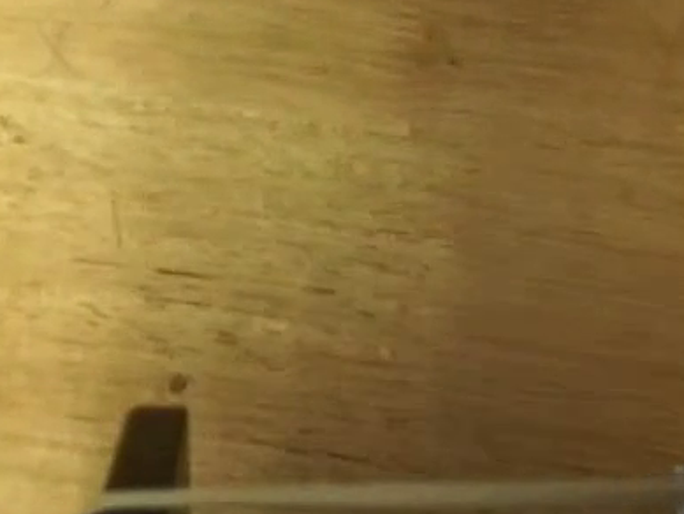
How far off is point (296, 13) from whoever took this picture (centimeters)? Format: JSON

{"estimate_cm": 28.9}

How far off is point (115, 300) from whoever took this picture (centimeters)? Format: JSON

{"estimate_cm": 27.9}

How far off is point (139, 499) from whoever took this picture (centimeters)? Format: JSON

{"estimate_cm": 13.0}

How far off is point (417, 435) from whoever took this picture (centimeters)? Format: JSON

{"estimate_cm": 27.5}

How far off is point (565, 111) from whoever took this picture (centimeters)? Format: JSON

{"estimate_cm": 28.6}

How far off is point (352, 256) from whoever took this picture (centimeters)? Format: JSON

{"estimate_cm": 28.1}

